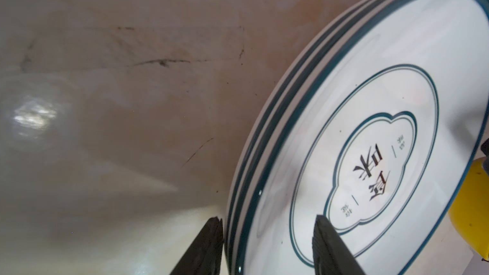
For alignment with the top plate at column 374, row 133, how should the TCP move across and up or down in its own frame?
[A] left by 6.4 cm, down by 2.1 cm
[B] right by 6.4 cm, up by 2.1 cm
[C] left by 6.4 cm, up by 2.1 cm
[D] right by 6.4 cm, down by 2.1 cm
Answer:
[B]
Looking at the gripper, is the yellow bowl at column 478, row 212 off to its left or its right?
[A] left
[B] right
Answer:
[B]
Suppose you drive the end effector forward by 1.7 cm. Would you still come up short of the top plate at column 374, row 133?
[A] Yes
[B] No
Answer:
[A]
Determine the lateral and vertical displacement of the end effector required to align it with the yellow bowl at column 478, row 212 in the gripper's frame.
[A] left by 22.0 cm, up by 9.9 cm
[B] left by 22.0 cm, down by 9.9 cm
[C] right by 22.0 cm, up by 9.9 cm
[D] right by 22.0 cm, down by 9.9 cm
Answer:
[D]
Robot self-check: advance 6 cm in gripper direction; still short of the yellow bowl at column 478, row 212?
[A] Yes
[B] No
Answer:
[A]
